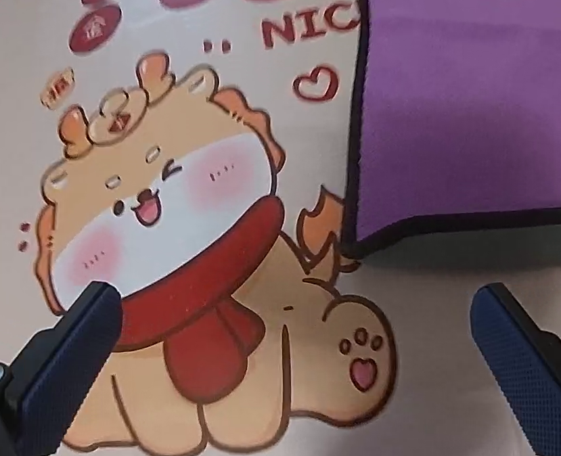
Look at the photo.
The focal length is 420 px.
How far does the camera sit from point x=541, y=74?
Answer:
22 centimetres
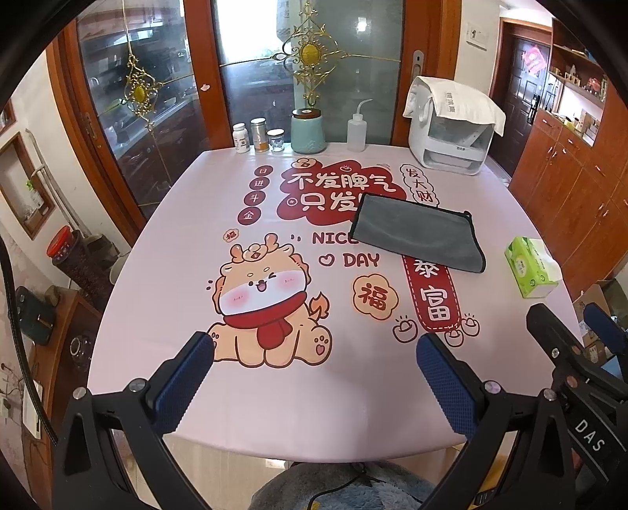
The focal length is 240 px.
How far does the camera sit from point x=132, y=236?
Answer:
117 centimetres
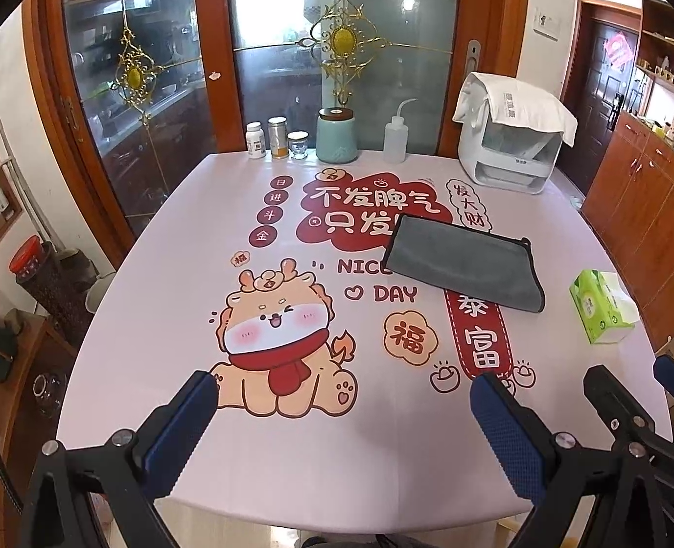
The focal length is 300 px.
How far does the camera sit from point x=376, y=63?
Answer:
67 centimetres
